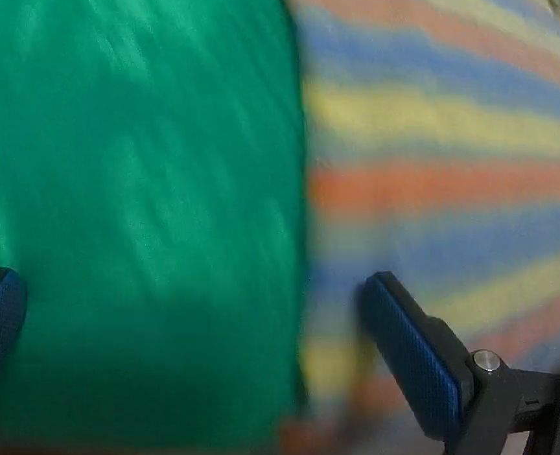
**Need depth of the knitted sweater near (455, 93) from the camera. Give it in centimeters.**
Roughly 15.4 cm.

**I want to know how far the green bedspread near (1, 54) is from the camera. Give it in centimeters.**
I'd estimate 8.4 cm.

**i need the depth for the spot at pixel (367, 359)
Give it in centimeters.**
About 11.6 cm from the camera.

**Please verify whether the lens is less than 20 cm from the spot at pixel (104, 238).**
Yes.

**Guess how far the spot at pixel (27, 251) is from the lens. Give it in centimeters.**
I'd say 8.4 cm.

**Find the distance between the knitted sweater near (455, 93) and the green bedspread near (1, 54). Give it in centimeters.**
About 17.1 cm, straight-line.

